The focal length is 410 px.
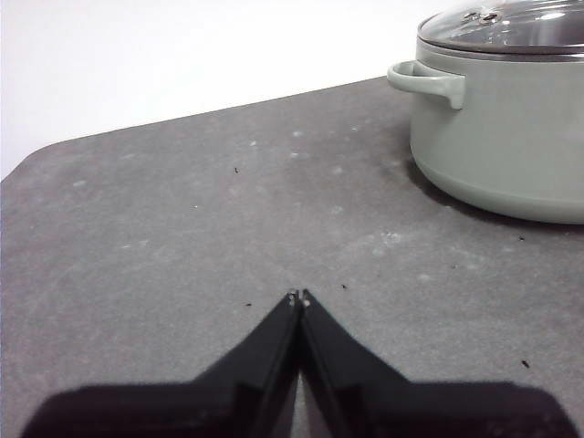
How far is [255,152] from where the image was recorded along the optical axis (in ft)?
1.811

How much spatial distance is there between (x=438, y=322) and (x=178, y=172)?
385 mm

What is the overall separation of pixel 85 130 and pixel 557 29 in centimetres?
70.7

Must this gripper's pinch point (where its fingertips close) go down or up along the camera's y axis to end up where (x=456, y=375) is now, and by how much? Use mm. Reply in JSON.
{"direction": "down", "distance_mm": 62}

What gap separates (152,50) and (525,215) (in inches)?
24.52

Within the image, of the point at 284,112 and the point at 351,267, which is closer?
the point at 351,267

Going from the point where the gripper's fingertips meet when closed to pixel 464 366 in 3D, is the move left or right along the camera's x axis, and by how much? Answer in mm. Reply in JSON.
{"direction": "right", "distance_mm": 96}

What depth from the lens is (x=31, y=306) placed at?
0.345 m

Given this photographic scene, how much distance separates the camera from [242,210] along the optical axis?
429 mm

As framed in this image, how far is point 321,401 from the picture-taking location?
0.287ft

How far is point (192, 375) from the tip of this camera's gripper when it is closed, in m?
0.163

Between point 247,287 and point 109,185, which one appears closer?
point 247,287

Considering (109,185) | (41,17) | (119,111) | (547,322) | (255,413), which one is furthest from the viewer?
(119,111)

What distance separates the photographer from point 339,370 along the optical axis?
0.083m

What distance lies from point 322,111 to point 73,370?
0.495 metres

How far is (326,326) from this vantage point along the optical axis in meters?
0.104

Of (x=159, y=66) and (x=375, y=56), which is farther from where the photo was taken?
(x=375, y=56)

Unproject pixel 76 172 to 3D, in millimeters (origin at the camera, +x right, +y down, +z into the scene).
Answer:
(-315, -66, 590)

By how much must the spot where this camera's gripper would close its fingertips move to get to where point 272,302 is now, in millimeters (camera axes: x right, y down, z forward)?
(-19, 35, 175)

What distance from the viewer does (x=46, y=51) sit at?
25.96 inches

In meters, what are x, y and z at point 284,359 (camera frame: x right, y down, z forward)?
(-0.003, 0.033, 0.097)

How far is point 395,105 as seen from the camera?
61.9 centimetres

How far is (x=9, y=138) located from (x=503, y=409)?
33.46 inches

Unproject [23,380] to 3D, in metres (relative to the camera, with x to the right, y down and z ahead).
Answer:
(-0.186, 0.108, 0.279)

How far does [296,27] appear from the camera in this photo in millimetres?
722

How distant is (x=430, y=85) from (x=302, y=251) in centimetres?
16.4

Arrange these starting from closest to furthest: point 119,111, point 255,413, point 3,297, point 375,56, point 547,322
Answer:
1. point 255,413
2. point 547,322
3. point 3,297
4. point 119,111
5. point 375,56
